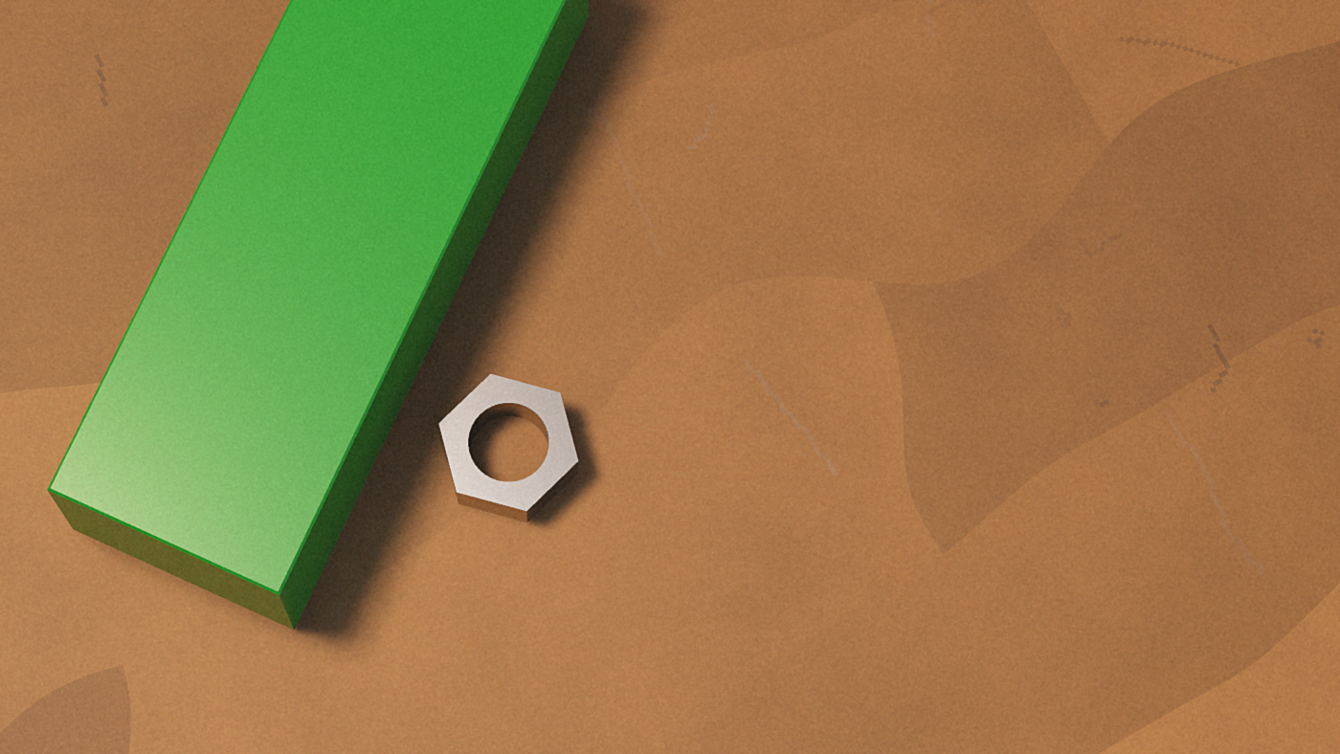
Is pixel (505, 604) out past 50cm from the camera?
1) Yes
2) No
1) Yes
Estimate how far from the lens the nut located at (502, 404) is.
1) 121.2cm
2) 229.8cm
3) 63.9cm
3) 63.9cm
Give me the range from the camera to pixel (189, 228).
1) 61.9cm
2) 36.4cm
1) 61.9cm
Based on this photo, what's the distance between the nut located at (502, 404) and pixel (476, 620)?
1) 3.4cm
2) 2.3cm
1) 3.4cm
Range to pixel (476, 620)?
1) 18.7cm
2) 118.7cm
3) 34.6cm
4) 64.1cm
4) 64.1cm
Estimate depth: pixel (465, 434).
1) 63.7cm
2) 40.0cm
1) 63.7cm
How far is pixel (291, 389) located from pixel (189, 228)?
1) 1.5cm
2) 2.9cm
2) 2.9cm
